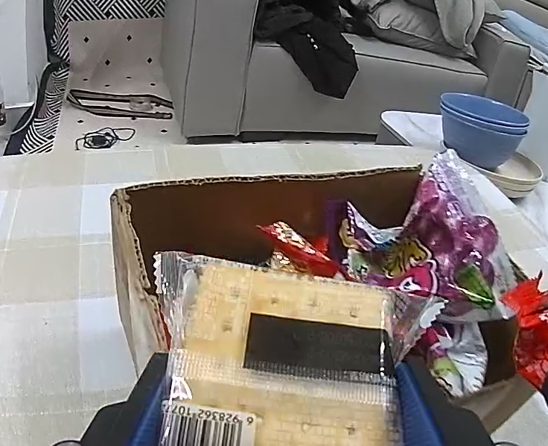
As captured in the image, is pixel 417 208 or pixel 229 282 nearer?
pixel 229 282

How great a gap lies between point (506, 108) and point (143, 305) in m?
0.945

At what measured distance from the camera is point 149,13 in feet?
6.811

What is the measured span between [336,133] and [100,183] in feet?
4.423

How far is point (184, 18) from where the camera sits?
150.2 centimetres

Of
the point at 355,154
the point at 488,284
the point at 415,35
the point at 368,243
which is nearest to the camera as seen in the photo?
the point at 488,284

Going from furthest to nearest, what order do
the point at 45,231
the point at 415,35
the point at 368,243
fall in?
the point at 415,35 → the point at 45,231 → the point at 368,243

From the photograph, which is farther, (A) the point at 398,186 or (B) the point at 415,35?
(B) the point at 415,35

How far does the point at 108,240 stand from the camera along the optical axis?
0.421m

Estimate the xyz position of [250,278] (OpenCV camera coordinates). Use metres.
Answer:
(-0.006, 0.015, 0.125)

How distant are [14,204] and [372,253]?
385mm

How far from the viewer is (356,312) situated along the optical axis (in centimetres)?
12.1

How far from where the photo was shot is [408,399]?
10.1 cm

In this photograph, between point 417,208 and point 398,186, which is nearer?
point 417,208

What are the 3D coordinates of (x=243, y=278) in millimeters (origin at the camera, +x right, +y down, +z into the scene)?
(-9, 15, 125)

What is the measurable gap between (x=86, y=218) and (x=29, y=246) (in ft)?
0.226

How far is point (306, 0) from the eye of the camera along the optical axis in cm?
160.0

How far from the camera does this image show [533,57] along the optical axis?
2032 mm

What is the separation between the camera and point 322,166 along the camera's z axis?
56.2cm

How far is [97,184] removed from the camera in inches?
19.55

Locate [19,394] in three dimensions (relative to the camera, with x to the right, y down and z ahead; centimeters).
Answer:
(-18.2, 11.8, 27.3)

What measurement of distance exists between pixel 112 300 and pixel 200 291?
0.271 meters
